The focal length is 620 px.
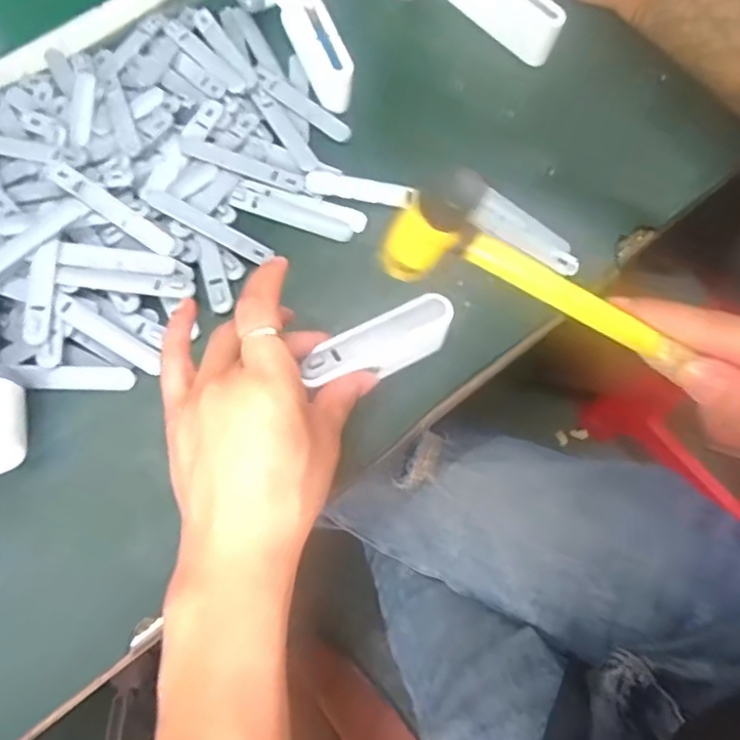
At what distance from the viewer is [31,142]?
44.2 cm

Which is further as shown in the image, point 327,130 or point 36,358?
point 327,130

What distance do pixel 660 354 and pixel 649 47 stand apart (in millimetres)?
349

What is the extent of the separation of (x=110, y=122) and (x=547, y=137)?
324mm

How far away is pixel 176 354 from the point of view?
0.33m

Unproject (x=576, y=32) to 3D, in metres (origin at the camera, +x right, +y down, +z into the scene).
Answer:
(0.171, -0.280, 0.513)

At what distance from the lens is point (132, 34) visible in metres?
0.49

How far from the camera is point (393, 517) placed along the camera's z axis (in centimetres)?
48.2

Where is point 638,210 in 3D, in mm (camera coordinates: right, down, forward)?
(192, -114, 444)

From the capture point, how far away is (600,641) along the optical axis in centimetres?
44.2

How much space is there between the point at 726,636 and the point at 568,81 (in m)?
0.42

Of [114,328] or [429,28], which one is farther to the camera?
[429,28]

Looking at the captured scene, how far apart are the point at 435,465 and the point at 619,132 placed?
11.45 inches

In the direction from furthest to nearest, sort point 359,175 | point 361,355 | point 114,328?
1. point 359,175
2. point 114,328
3. point 361,355

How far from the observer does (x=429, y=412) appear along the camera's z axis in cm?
39.3

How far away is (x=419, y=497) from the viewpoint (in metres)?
0.47

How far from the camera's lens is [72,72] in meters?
0.47

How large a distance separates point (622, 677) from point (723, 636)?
2.82 inches

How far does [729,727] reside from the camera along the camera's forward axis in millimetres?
390

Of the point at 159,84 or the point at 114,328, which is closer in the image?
the point at 114,328

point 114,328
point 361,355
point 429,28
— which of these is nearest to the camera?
point 361,355

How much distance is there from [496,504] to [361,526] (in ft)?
0.37

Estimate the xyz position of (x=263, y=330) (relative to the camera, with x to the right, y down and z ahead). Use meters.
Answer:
(-0.051, -0.019, 0.296)
